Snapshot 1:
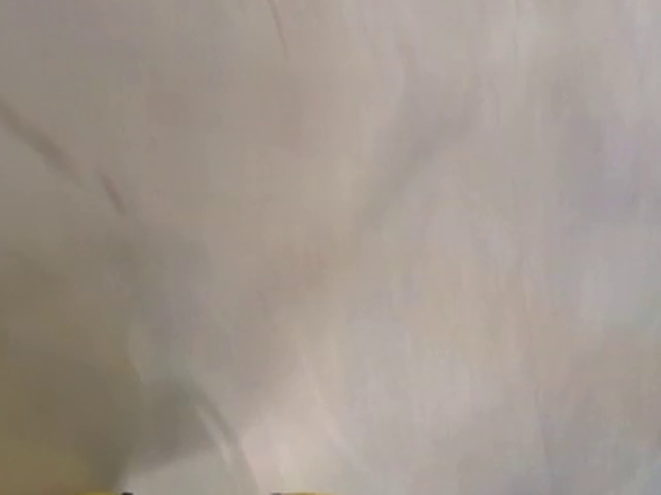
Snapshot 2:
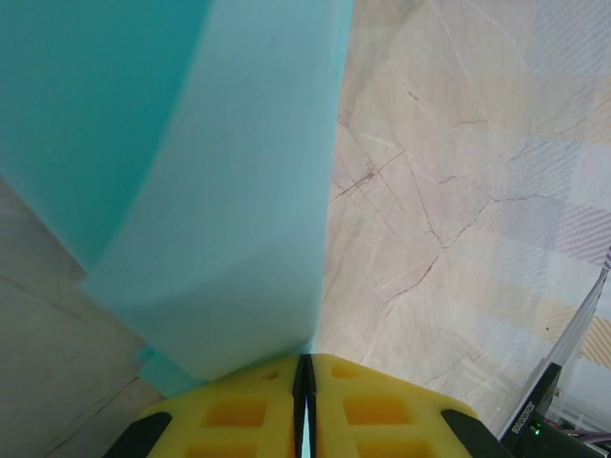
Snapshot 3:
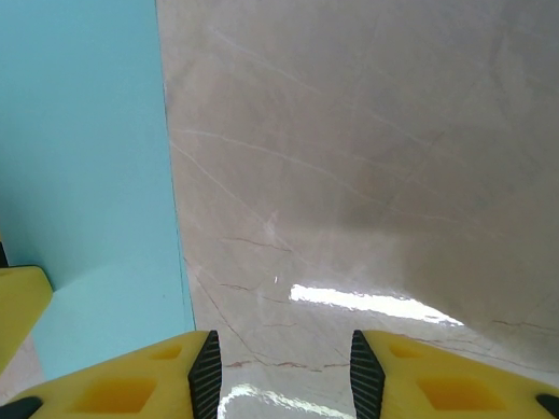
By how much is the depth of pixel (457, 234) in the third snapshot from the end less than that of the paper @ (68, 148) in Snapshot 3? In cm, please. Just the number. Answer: 2.2
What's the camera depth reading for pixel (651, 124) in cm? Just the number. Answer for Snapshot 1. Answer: 16.5
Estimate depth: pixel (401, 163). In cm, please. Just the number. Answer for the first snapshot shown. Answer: 11.3
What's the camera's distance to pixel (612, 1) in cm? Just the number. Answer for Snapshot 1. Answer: 14.2
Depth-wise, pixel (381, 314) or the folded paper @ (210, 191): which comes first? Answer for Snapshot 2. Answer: folded paper @ (210, 191)
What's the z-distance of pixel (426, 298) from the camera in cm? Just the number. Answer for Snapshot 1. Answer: 12.6
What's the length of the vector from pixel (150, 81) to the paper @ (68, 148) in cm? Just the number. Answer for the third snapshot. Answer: 4.6
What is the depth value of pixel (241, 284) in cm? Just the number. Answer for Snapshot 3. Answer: 13.4
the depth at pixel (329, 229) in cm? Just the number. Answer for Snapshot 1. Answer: 10.5
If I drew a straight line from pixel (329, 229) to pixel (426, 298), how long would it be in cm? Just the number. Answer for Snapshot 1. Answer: 2.7
